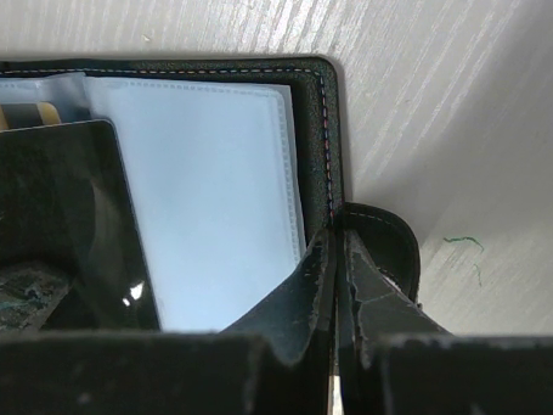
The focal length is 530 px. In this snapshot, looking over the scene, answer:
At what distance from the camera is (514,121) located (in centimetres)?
11.9

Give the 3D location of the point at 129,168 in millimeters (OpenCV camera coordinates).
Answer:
(-43, -12, 163)

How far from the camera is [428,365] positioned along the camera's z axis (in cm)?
3.2

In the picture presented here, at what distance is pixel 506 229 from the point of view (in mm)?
133

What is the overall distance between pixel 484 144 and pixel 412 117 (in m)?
0.02

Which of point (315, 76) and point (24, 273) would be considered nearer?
point (315, 76)

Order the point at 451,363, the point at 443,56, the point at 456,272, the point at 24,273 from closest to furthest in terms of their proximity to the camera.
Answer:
1. the point at 451,363
2. the point at 443,56
3. the point at 456,272
4. the point at 24,273

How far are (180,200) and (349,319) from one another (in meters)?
0.09

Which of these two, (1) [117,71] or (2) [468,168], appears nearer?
(2) [468,168]

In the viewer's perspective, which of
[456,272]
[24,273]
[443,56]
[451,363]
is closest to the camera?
[451,363]

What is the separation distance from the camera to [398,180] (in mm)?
138

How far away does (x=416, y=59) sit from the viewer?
12.1 cm

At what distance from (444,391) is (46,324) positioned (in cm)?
16.3

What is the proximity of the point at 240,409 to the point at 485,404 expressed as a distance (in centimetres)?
1.5

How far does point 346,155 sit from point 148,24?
0.210 ft

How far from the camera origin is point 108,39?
0.498 ft

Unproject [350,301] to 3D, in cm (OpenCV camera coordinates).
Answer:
(1.3, 1.6, 9.2)

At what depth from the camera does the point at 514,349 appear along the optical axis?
0.03 m

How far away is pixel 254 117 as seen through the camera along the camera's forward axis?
0.14 meters

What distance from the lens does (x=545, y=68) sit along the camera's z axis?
0.11m

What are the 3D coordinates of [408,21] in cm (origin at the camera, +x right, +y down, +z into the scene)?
(3.1, -4.3, 11.7)

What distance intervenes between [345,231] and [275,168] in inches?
1.00

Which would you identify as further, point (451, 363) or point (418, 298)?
point (418, 298)
